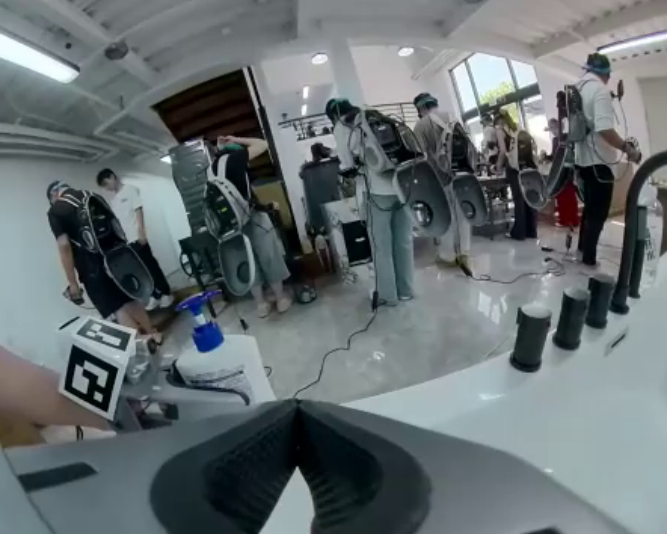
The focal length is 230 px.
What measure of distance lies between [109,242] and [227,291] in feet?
4.86

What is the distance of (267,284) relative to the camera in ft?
6.47

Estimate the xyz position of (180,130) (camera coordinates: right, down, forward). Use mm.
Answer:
(-2242, -2162, 2780)

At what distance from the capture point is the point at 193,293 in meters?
2.54

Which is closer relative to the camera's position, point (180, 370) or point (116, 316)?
point (180, 370)

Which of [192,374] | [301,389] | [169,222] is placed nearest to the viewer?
[192,374]

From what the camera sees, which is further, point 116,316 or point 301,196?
point 301,196

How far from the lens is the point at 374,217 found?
1.55m

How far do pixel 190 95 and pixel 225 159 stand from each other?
204.1 cm

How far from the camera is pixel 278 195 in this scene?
2451 millimetres

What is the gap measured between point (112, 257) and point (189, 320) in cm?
120.0

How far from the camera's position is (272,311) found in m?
2.07

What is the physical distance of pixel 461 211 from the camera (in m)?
1.93

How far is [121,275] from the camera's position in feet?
4.32

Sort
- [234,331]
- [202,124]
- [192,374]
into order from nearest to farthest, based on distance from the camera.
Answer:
[192,374] → [234,331] → [202,124]

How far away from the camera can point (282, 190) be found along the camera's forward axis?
2.46 m

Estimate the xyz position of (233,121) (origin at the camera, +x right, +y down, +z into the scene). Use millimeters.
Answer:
(-1457, -2276, 3018)

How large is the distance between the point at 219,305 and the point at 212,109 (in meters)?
2.86

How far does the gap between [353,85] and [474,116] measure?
22.648 ft

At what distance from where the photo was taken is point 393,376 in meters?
1.05

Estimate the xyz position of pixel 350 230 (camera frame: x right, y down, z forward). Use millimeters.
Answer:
(167, -353, 2186)

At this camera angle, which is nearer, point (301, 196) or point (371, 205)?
point (371, 205)

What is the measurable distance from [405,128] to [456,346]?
131.7 cm
